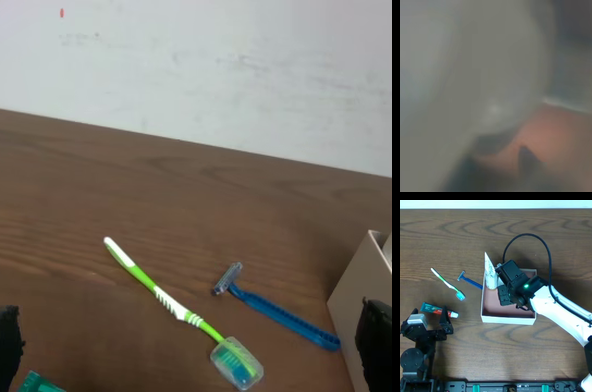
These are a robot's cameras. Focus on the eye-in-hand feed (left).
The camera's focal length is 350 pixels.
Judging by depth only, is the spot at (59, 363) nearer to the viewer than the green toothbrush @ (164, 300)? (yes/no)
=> Yes.
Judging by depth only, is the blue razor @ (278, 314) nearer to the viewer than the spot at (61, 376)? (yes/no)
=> No.
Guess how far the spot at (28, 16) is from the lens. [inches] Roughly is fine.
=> 21 in.
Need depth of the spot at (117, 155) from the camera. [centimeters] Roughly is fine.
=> 53 cm.
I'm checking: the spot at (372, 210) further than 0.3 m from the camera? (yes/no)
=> Yes.
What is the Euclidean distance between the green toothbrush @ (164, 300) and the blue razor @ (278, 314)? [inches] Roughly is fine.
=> 4 in.
